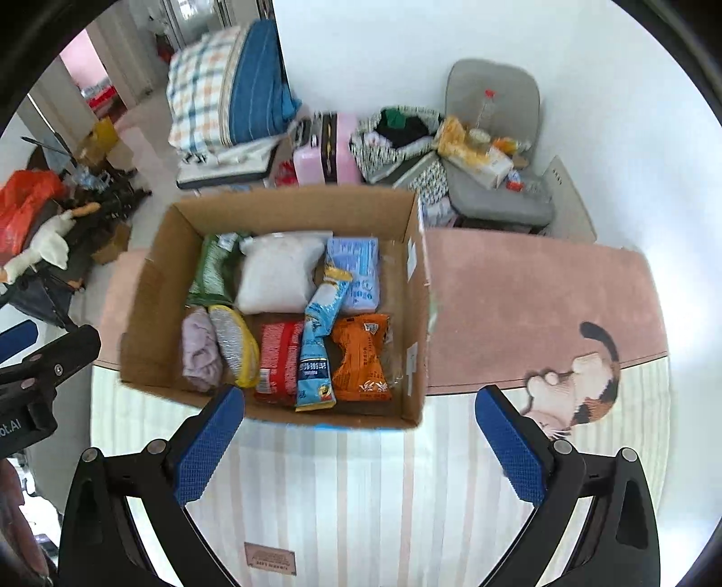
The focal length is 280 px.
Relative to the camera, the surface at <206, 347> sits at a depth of 303 millimetres.
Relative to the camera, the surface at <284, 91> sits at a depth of 745 millimetres.
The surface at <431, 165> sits 850 millimetres from the camera.
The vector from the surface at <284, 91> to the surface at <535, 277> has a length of 968 millimetres.
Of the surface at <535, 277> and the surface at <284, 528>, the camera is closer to the surface at <284, 528>.
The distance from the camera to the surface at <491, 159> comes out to 747 millimetres.
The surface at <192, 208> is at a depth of 322 millimetres.
